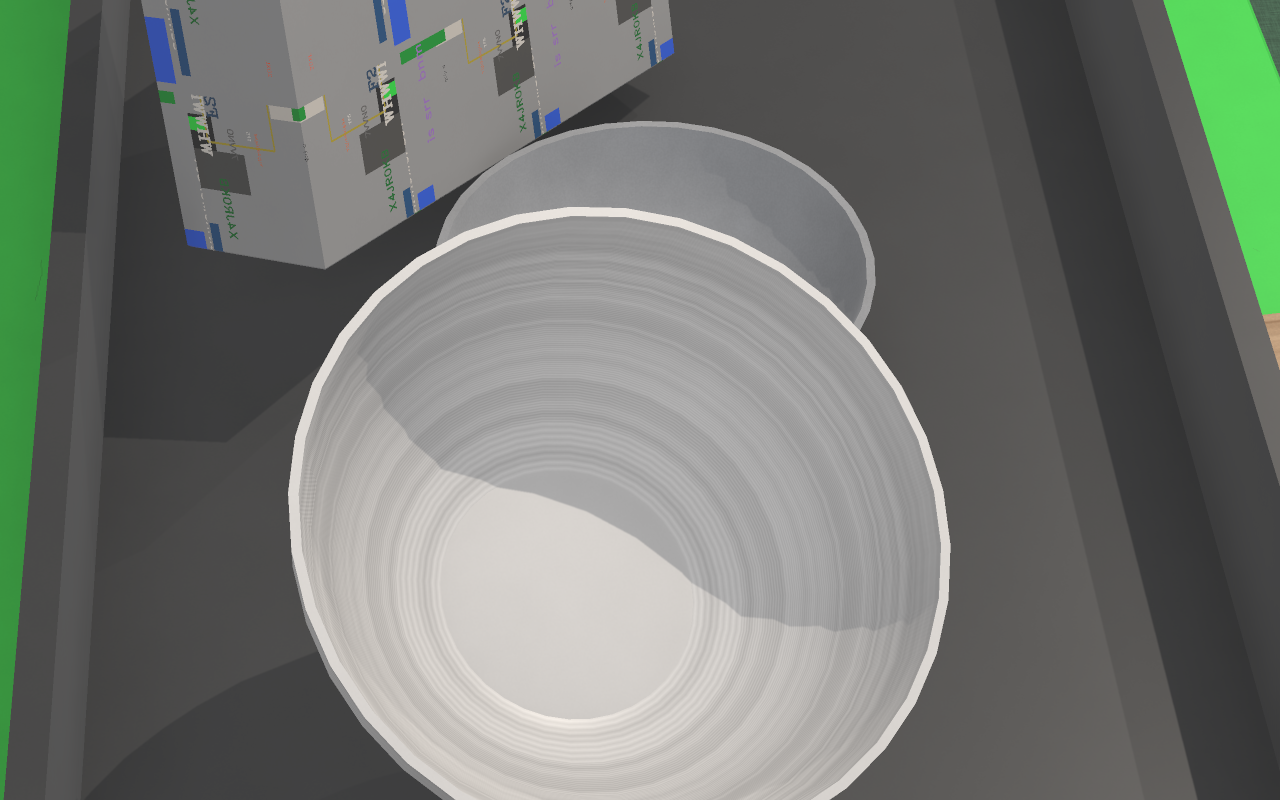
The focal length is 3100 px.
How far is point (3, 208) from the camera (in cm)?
116.1
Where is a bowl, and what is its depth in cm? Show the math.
Pixel: (616, 519)
Edges: (289, 503), (944, 503)
Apparent size = 944 − 289 = 655 px
True size ≈ 19.7 cm
Distance from the camera = focal length × true size ÷ apparent size = 3100 × 19.7 ÷ 655 = 93.2 cm
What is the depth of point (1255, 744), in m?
0.990
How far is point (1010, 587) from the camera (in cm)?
103.5
